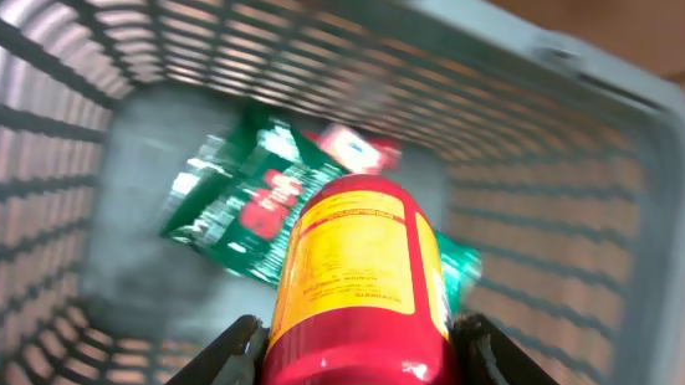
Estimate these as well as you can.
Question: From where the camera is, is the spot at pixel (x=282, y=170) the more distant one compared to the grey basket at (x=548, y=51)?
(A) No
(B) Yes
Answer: B

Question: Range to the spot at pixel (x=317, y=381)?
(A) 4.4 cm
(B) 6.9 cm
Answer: B

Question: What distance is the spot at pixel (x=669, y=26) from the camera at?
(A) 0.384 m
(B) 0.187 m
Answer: A

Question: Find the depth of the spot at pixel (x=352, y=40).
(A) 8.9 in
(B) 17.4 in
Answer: A

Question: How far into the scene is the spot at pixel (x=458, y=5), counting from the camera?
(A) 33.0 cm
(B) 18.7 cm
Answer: B

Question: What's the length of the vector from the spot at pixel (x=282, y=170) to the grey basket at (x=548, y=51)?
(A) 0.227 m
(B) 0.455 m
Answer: A

